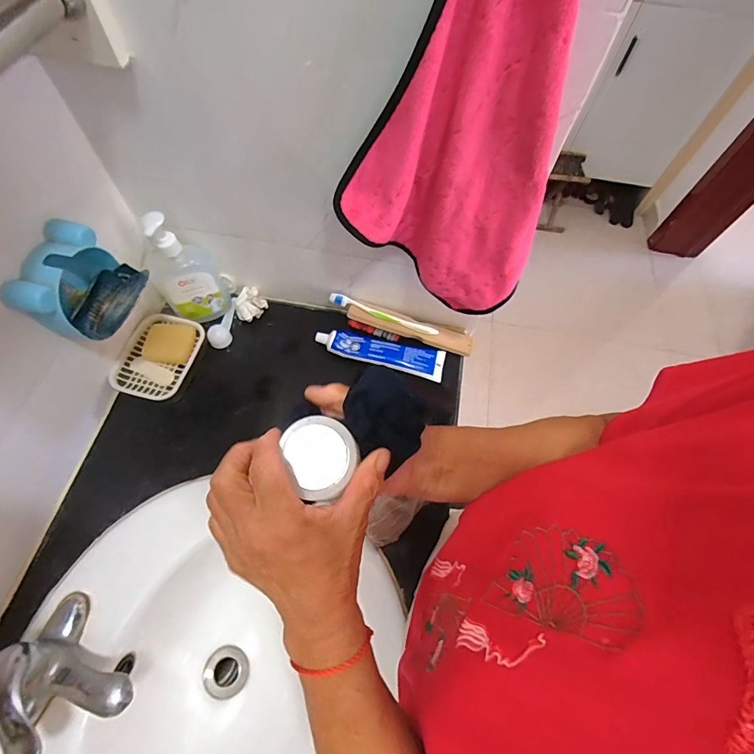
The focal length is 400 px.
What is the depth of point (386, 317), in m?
0.641
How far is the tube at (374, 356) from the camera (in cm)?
63.9
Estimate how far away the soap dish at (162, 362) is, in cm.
62.2
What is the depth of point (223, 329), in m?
0.649
